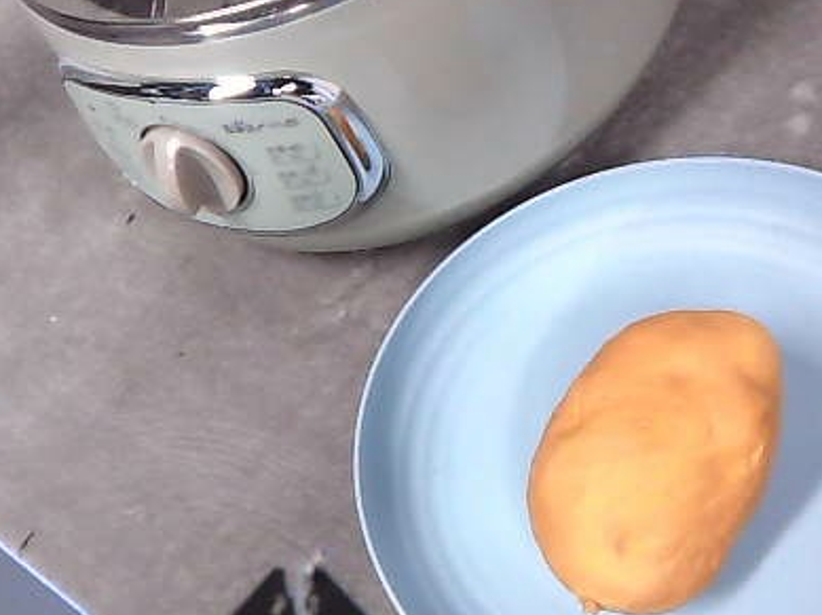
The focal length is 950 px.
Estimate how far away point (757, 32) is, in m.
0.369
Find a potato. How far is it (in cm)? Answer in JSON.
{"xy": [658, 457], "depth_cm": 25.6}
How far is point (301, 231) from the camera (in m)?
0.344
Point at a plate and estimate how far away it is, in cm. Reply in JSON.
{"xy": [495, 349], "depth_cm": 34.9}
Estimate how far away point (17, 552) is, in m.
0.395
